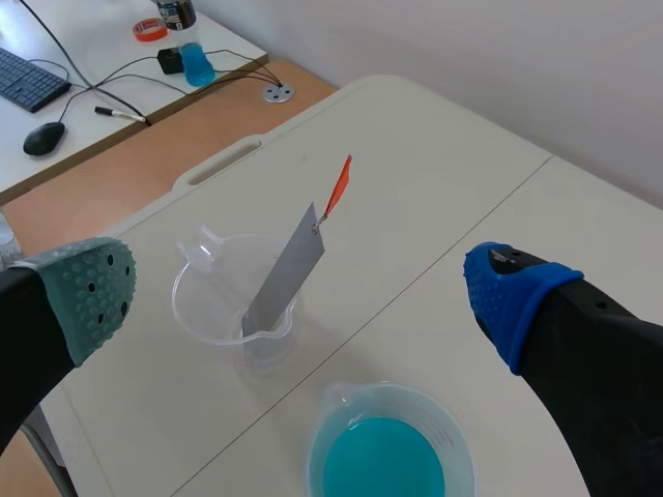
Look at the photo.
Nearer to camera: the mouse, or the keyboard? -> mouse
Okay, and how long is the mouse, in centimetres? -> 9.3
How far is the mouse near (42, 140) away from the keyboard near (28, 85), in centimetres? -> 25.2
